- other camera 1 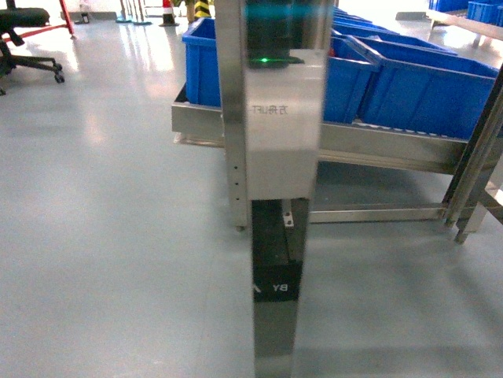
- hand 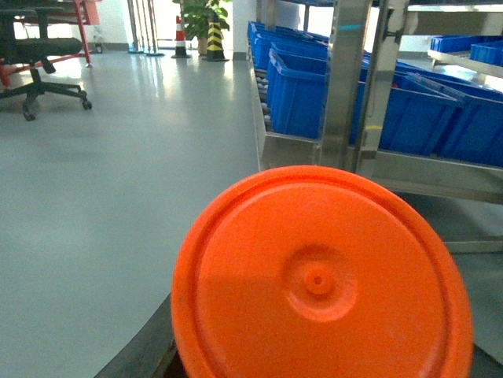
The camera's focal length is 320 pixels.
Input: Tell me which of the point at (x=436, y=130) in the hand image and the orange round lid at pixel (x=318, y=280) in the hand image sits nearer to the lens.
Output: orange round lid at pixel (x=318, y=280) in the hand image
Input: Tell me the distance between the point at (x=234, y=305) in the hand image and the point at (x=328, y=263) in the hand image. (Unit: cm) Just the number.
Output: 2.2
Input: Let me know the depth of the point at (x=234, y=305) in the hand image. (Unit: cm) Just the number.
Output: 6.6
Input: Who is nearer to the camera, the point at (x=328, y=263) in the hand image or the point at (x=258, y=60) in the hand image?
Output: point at (x=328, y=263) in the hand image
